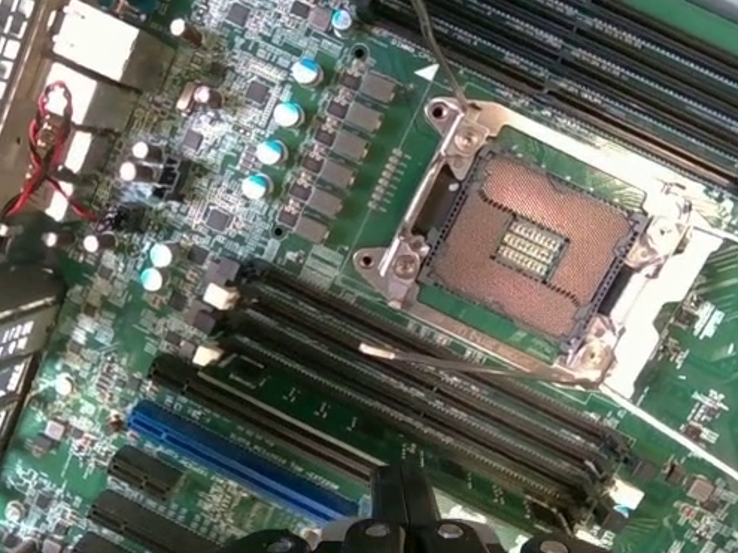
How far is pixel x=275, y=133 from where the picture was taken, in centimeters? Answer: 20.0 centimeters
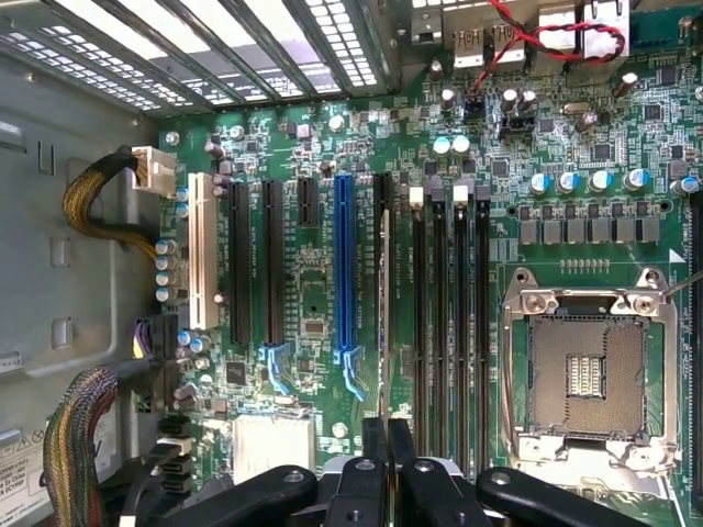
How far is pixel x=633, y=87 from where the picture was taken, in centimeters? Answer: 19.8 centimeters
